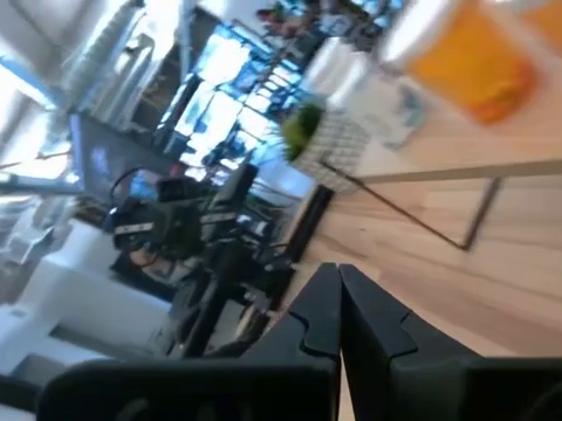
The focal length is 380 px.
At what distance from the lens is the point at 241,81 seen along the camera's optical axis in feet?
14.707

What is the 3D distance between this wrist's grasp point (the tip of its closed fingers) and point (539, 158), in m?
0.118

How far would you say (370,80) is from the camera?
255 mm

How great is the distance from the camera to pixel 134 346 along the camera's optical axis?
436.1 cm

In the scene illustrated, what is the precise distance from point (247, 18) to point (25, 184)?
2835 millimetres

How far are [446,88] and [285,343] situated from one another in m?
0.173

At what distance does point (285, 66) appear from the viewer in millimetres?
4443

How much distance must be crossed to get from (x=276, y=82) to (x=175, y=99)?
1.189 metres

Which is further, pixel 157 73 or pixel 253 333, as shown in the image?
pixel 157 73

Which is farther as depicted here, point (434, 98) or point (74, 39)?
point (74, 39)

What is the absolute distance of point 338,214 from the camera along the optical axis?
723mm

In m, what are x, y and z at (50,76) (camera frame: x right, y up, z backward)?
(-2.232, 1.305, -3.821)

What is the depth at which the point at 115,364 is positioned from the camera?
0.117 ft

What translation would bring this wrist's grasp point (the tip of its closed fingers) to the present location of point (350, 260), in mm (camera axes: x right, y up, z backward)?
(93, -59, -483)

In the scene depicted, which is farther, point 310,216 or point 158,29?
point 158,29

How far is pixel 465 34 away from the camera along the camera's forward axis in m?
0.166

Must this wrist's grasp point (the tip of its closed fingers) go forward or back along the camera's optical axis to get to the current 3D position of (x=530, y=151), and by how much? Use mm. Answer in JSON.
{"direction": "forward", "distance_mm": 58}

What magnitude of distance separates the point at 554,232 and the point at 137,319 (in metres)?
4.647

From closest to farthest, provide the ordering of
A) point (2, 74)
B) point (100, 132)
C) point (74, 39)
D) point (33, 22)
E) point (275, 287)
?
point (275, 287) → point (100, 132) → point (2, 74) → point (33, 22) → point (74, 39)

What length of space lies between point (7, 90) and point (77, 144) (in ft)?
9.053

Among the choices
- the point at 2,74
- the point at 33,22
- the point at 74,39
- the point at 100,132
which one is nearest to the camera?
the point at 100,132

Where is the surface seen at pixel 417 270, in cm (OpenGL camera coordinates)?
(15.9, -7.0, -43.0)

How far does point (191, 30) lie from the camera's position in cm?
432.9

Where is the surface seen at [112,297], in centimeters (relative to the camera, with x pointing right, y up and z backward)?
(-187.4, -97.9, -435.2)

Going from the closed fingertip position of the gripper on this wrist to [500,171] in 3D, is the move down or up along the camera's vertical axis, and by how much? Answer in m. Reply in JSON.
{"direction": "up", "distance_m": 0.039}

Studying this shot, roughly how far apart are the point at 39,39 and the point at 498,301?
14.465 feet

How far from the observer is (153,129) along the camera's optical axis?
4389 millimetres
